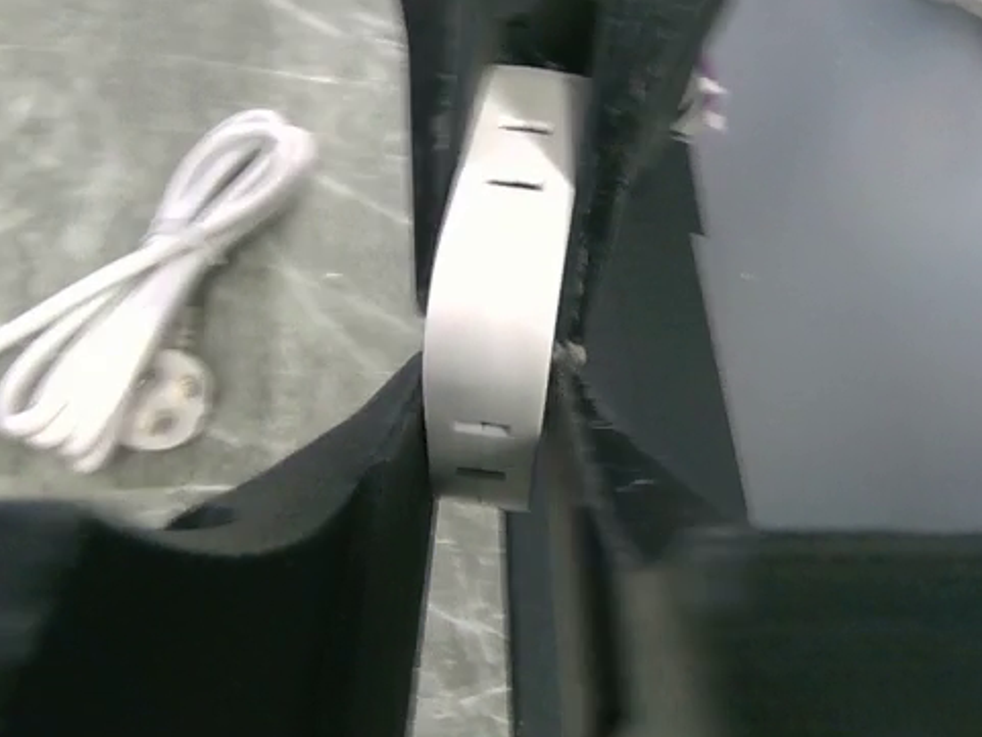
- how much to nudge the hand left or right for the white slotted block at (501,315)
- 0.1 inches to the right
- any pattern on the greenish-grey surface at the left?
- Yes, it has pale, streaky, marble-like veins running across it.
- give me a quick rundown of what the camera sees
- A black gripper is holding a white, slightly curved piece with small slots near both ends. A bundled white cable with a round plug lies on a greenish-grey marbled surface to the left. On the right there's a dark area and a plain grey panel, and the image is a bit blurry.
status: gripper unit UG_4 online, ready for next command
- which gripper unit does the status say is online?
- The status says gripper unit UG_4 is online.
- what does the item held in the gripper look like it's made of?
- Smooth white plastic, by the look of it
